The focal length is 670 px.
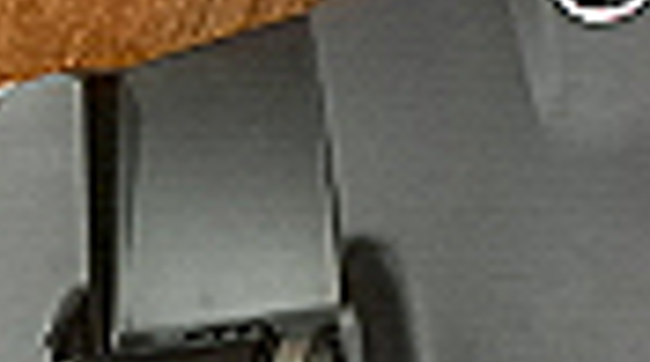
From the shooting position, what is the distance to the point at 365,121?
0.438 metres

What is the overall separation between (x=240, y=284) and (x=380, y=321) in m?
0.117

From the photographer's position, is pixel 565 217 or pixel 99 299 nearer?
pixel 565 217

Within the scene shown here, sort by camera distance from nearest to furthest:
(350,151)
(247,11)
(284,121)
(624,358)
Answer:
(624,358), (350,151), (284,121), (247,11)

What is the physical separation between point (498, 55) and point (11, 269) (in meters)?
0.375

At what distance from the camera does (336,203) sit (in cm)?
44.5

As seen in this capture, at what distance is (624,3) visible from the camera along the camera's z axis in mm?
413

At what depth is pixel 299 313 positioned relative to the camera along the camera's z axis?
0.445 meters

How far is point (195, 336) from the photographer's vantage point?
465mm

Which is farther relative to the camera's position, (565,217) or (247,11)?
(247,11)

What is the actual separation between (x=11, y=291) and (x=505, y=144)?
1.195ft

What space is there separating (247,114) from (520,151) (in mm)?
200

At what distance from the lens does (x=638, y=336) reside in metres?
0.375

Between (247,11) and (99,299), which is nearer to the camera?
(99,299)

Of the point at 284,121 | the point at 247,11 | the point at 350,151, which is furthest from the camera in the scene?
the point at 247,11

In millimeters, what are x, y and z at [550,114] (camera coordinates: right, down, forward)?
(129, -38, 414)

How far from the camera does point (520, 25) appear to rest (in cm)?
43.0

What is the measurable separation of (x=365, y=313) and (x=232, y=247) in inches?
4.85

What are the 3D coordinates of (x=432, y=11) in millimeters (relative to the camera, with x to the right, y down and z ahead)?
(66, -107, 446)

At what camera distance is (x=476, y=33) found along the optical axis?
436 mm

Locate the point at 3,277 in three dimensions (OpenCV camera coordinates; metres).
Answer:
(-0.246, 0.073, 0.484)

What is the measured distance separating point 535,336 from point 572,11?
190 mm

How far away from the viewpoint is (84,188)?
484 millimetres
